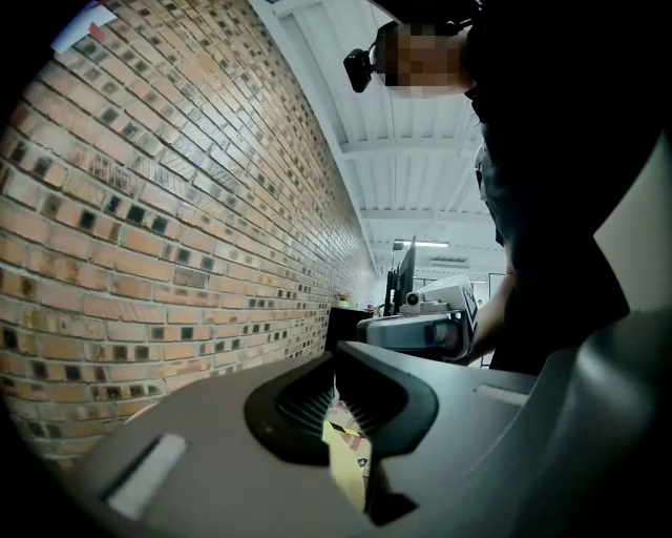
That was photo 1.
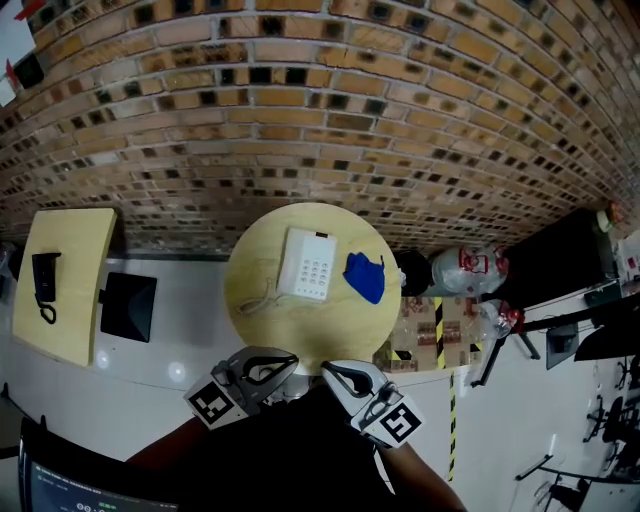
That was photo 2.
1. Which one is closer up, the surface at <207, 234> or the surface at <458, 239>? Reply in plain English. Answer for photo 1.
The nearer one is the surface at <207, 234>.
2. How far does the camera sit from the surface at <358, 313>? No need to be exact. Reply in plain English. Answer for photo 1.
Somewhere near 66 in.
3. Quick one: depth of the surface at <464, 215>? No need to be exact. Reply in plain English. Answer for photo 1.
About 105 in from the camera.
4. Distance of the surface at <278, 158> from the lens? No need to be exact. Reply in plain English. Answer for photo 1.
Its depth is about 29 in.
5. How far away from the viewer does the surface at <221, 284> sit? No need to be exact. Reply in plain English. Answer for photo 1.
I'd say 20 in.
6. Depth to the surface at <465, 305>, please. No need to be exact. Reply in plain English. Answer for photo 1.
6 in.
